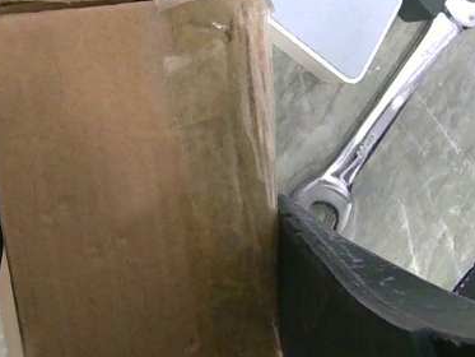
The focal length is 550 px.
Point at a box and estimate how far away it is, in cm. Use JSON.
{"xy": [119, 75], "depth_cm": 10.9}
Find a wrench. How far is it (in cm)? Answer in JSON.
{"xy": [325, 196], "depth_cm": 34.7}
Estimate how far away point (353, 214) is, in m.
0.365
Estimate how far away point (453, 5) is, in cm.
36.7
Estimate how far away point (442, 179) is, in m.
0.390
